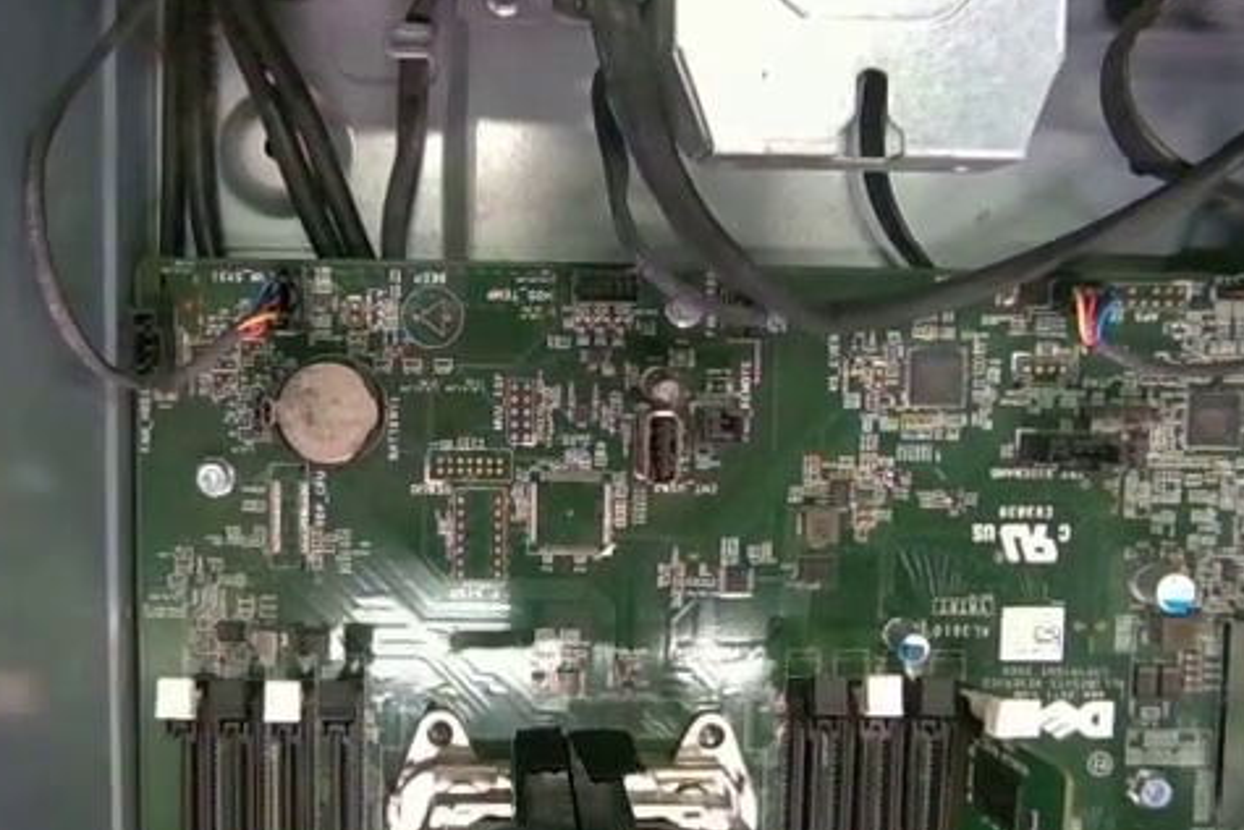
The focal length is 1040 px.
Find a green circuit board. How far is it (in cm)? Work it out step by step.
Pixel: (611, 517)
Opposite edges: (140, 589), (1223, 633)
Size in pixels = sqrt((1223 - 140)^2 + (633 - 589)^2) = 1084 px
Actual size: about 22.5 cm
Depth = focal length * actual size / size in pixels = 1040 * 22.5 / 1084 = 21.6 cm
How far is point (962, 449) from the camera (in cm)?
21.2
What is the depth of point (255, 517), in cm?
21.2
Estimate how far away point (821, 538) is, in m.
0.210
